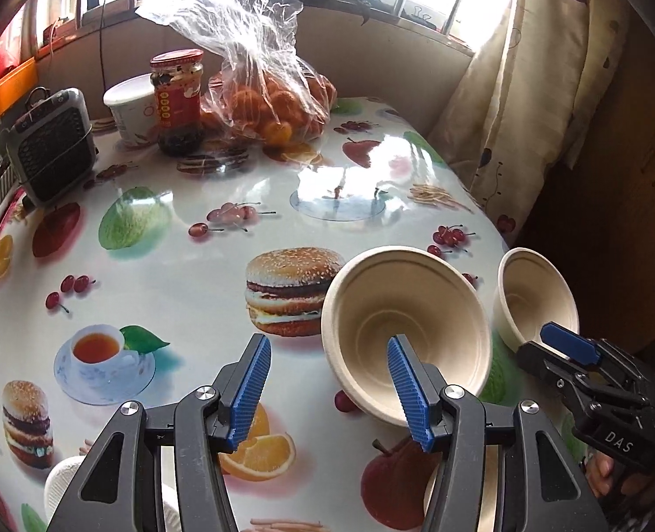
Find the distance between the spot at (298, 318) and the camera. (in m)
0.207 metres
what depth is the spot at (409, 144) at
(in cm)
40.0 centimetres
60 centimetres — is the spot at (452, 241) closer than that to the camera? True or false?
true
